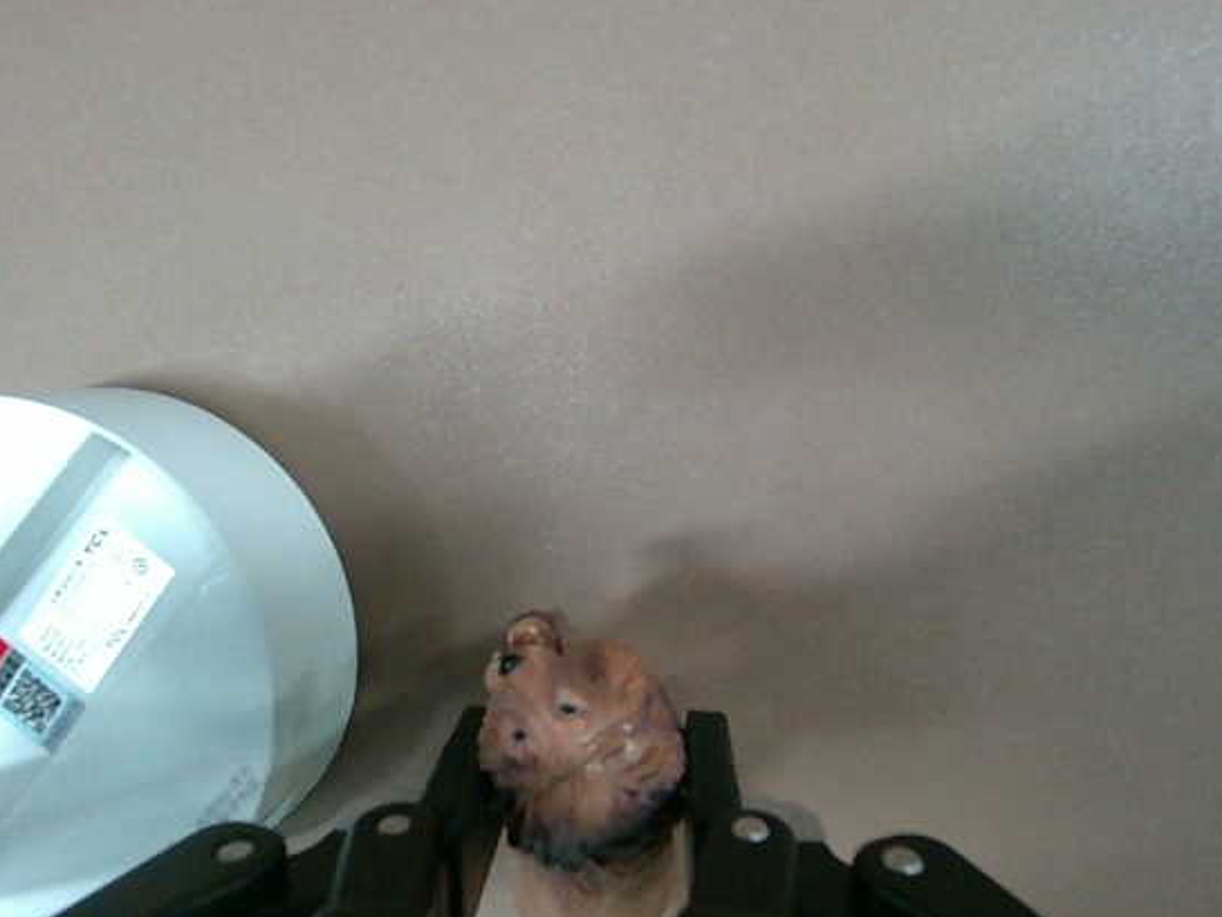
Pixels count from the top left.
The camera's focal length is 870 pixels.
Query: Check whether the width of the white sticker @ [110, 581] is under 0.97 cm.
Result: Nope
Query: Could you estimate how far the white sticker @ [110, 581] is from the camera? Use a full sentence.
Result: The distance between the lens and the white sticker @ [110, 581] is 17.9 cm.
